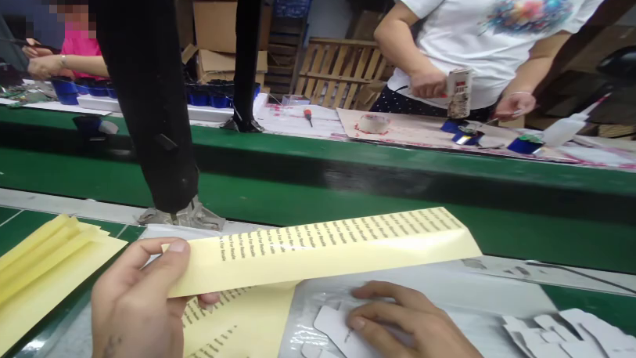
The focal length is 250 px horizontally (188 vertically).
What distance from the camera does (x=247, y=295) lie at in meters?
0.245

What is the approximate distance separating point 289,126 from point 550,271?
2.017ft

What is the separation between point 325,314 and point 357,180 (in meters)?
0.346

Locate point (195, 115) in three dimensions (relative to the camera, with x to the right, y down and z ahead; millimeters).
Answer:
(-334, -234, 632)

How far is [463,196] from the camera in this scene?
0.557 m

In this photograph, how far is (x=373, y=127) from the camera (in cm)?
77.0

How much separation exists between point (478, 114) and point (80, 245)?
1.186 metres

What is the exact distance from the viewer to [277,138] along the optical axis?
2.132 ft

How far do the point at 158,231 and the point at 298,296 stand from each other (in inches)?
8.14

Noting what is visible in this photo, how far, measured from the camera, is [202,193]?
39.4 cm

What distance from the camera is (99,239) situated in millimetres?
245

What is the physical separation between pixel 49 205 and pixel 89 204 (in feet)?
0.180

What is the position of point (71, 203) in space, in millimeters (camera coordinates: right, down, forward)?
(-381, 48, 299)

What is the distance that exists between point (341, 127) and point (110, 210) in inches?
25.59

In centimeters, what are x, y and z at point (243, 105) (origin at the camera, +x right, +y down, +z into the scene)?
(-18.3, -23.7, 59.0)

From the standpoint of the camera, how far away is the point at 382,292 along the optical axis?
27.5cm

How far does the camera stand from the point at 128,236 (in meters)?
0.272

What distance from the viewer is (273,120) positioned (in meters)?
0.743
